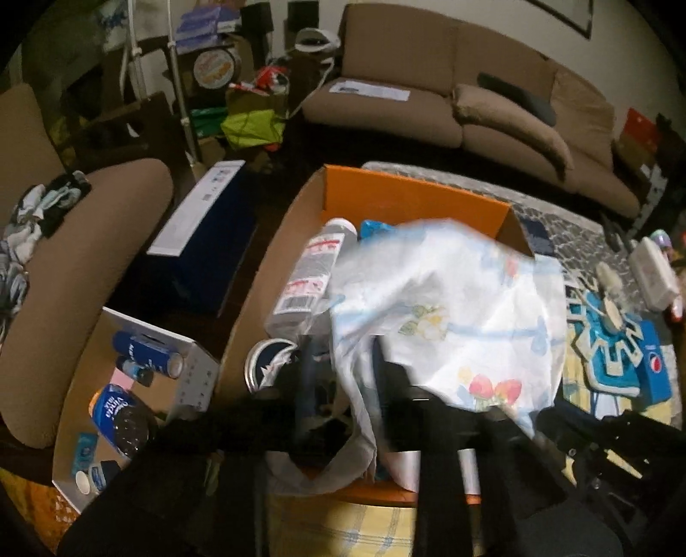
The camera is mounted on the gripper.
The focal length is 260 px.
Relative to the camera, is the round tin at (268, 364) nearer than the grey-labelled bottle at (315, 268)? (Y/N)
Y.
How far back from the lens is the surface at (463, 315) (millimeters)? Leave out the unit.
143
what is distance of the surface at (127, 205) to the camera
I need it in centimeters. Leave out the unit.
40.5
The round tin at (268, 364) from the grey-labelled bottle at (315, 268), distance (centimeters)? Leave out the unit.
9.6
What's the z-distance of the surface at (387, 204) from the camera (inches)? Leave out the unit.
12.0
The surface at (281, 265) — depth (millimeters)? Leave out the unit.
225
